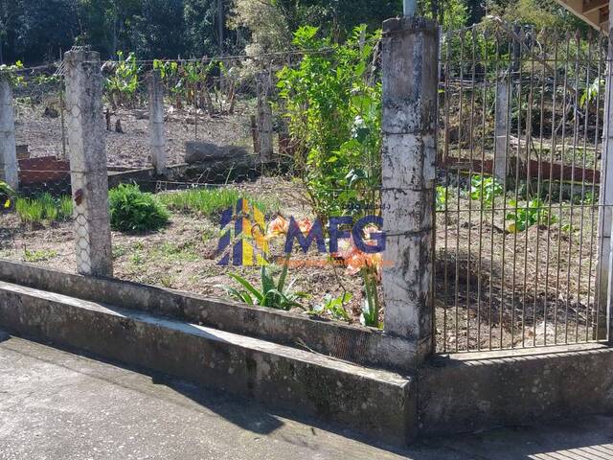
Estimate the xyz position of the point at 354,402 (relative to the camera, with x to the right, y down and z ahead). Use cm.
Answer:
(29, 102, 398)

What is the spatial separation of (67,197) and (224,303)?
559 cm

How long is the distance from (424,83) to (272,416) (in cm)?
223

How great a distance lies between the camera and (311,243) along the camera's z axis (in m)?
6.67

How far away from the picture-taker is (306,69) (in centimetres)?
566

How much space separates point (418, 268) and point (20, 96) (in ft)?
62.1

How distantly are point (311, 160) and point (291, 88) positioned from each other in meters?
0.70

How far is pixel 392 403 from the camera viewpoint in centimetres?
382

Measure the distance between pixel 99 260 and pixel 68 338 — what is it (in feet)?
2.25

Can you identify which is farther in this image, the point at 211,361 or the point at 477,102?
the point at 477,102

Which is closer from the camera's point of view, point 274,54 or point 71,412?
point 71,412

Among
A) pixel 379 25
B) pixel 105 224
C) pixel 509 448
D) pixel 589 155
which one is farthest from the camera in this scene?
pixel 379 25

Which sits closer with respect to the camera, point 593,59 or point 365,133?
point 593,59

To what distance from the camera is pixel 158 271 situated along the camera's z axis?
641cm

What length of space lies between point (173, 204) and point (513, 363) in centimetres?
621

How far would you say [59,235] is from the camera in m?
8.08

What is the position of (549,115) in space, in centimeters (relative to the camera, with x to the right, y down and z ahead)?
(626, -295, 1730)

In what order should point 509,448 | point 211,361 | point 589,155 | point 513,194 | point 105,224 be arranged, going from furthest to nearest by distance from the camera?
point 589,155 → point 513,194 → point 105,224 → point 211,361 → point 509,448

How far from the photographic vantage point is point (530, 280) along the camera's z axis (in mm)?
5891

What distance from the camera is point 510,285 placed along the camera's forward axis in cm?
571

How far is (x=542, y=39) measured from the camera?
4.44 m

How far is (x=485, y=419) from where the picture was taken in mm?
4043

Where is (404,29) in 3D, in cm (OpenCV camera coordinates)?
(55, -113, 378)
